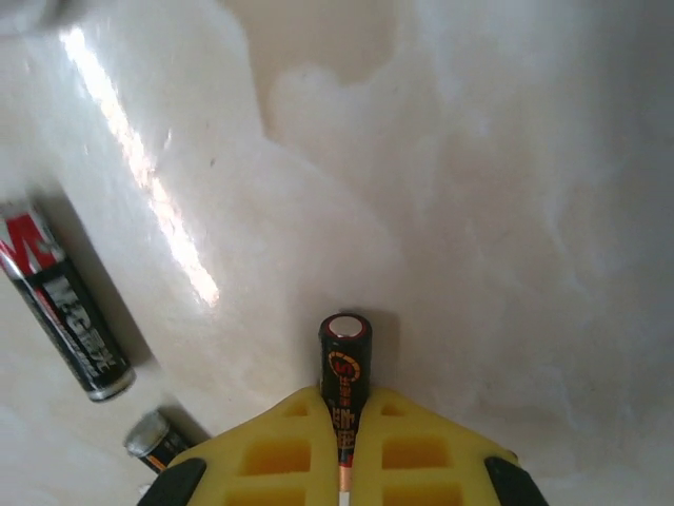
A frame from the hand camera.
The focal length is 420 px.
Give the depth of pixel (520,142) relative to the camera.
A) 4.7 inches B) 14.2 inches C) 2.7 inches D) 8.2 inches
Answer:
C)
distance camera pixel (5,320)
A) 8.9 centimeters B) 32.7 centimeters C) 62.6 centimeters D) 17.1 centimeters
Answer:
A)
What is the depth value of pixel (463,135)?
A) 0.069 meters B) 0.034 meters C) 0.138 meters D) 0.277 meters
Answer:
A)
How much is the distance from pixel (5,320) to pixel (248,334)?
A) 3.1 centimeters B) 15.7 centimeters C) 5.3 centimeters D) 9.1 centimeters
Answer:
C)
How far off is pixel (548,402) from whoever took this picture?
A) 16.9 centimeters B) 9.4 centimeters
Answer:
B)
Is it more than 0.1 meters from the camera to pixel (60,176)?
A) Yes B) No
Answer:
B)
